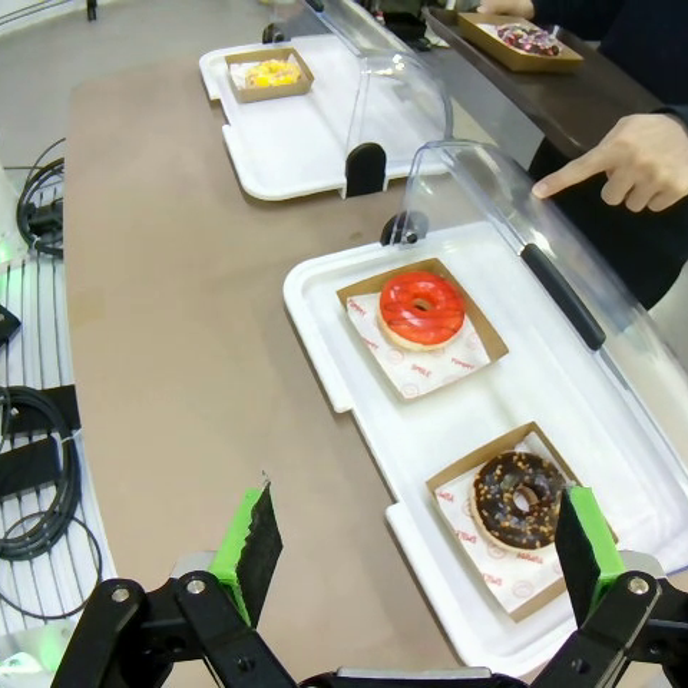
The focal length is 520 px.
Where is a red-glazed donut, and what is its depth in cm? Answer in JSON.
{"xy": [423, 311], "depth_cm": 52.6}
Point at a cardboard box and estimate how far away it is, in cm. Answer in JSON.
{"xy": [493, 344], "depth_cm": 53.4}
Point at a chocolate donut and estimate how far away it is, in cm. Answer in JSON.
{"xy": [515, 473], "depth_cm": 44.7}
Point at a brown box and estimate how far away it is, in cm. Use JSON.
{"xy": [518, 60], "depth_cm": 56.0}
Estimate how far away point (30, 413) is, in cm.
54.9
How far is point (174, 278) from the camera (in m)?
0.54
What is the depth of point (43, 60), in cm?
219.4
